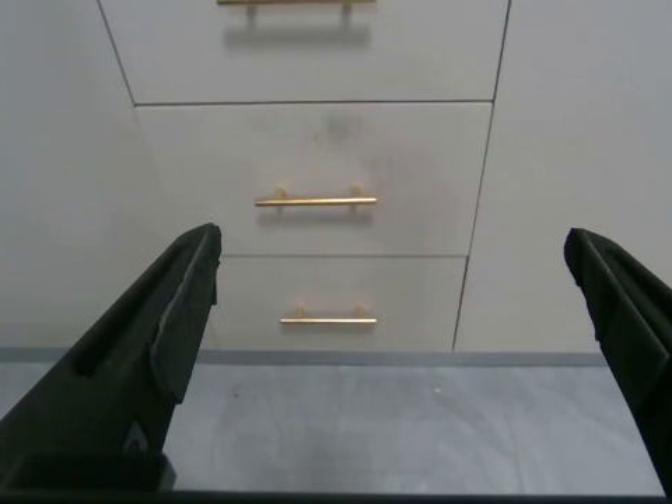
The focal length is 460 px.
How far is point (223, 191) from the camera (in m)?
0.617
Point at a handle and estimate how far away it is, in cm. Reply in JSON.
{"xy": [356, 200], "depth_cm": 60.8}
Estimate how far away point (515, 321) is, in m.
0.807
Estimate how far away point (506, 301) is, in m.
0.768
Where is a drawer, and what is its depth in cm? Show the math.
Pixel: (389, 49)
Edges: (118, 51), (500, 51)
Apparent size = 500 − 118 = 382 px
Physical size ≈ 41.3 cm
Distance = focal length × physical size ÷ apparent size = 460 × 41.3 ÷ 382 = 49.7 cm
